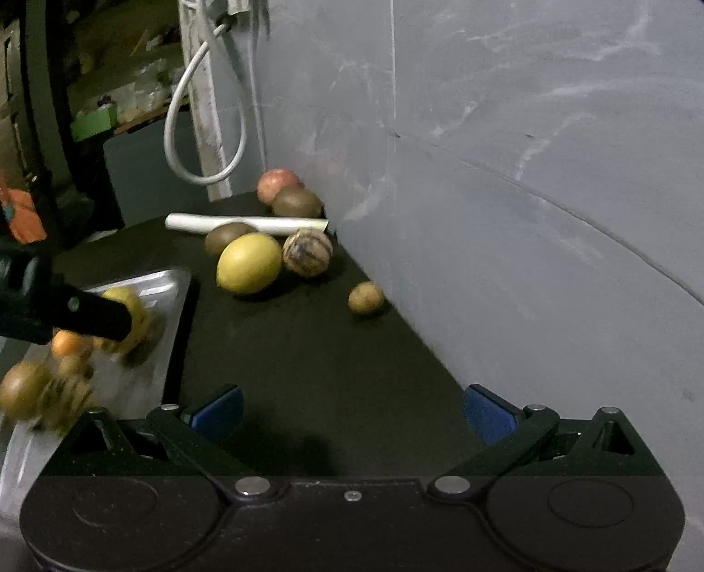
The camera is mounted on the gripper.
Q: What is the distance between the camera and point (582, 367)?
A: Approximately 12.8 centimetres.
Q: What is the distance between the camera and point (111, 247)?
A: Approximately 44.0 centimetres.
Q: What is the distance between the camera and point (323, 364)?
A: Approximately 24.7 centimetres.
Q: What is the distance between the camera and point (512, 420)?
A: Approximately 8.7 centimetres.
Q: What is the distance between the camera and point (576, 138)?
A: Approximately 10.2 centimetres.
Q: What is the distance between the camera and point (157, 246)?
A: Approximately 42.1 centimetres.
